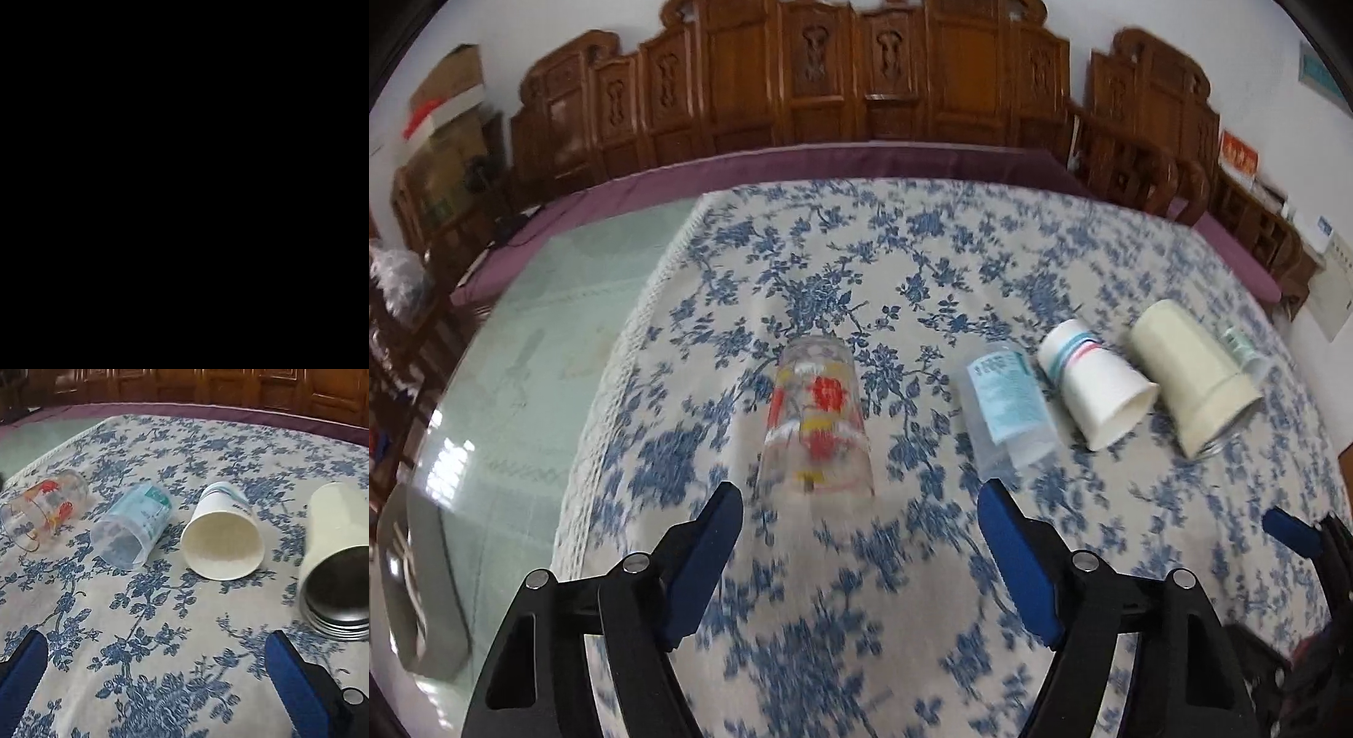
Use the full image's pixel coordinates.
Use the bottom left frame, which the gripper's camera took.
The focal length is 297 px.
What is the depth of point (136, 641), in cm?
22.6
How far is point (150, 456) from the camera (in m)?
0.489
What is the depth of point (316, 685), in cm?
7.6
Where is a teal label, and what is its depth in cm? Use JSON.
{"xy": [156, 494], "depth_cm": 29.1}
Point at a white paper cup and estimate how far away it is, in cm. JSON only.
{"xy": [224, 535], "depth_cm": 24.3}
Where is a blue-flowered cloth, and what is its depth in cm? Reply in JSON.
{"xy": [157, 712], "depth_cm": 18.0}
